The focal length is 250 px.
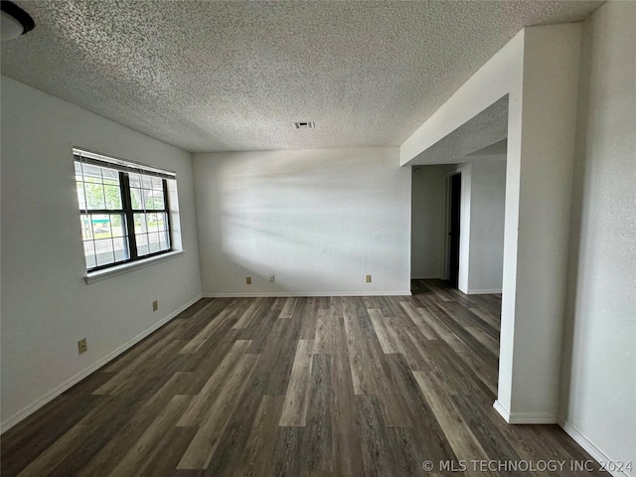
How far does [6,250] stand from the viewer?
1656 millimetres

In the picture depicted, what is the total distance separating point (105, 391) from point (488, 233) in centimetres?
509

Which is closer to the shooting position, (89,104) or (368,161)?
(89,104)

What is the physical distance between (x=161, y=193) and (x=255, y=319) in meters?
2.21

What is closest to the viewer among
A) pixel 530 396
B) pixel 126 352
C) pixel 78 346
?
pixel 530 396

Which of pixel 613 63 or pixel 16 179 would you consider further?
pixel 16 179

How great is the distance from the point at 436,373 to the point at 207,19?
9.42 ft

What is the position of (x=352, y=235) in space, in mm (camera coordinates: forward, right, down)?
(4059, 558, -57)

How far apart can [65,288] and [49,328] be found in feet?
1.01

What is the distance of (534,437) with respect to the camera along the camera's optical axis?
148 centimetres

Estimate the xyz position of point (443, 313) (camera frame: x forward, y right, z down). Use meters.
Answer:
(3.36, 1.69, 1.01)

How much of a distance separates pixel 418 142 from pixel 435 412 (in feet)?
9.00

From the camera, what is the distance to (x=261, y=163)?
13.1 feet

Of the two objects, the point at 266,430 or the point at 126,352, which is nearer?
the point at 266,430

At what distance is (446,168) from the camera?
477cm

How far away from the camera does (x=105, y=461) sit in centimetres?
141

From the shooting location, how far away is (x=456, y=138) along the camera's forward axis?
242cm

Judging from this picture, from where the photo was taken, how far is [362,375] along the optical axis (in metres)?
2.12

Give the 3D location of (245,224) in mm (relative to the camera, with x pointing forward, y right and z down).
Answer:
(4113, -1188, -238)

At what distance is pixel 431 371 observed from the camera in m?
2.14

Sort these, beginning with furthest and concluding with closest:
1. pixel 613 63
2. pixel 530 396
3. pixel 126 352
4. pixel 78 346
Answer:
1. pixel 126 352
2. pixel 78 346
3. pixel 530 396
4. pixel 613 63

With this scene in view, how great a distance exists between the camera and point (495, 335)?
274 centimetres

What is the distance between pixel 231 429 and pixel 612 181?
2551 millimetres
